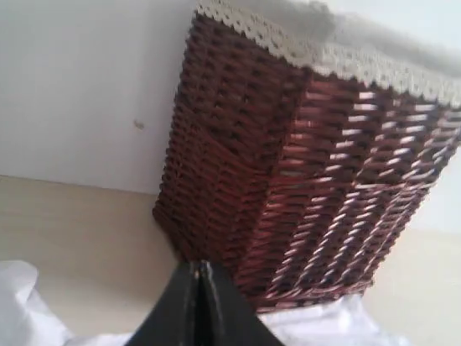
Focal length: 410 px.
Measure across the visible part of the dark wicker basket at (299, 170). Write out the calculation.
Real size ≈ 32.1 cm
Edges: (170, 140), (403, 226)
Size in the image = √((403 − 170)² + (226 − 140)²) = 248 px
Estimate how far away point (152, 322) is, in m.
0.084
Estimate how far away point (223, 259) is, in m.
0.460
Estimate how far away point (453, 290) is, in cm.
69.6
